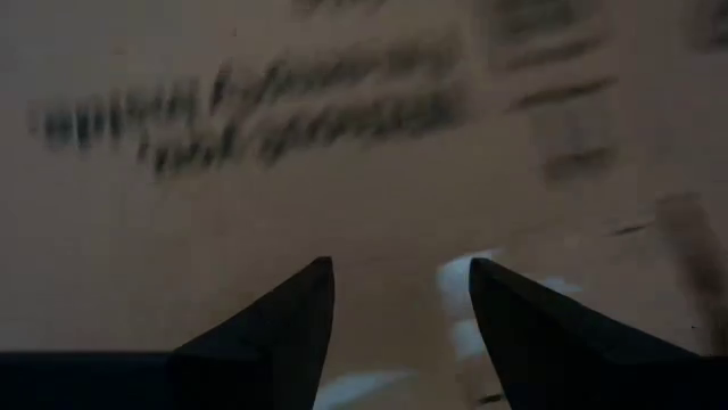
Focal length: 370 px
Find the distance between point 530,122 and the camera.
about 156 mm

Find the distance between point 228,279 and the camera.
about 151 mm

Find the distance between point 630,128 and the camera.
about 156 mm

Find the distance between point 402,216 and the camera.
about 154 mm

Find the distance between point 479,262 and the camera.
about 100 mm

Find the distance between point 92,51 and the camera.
about 156 mm

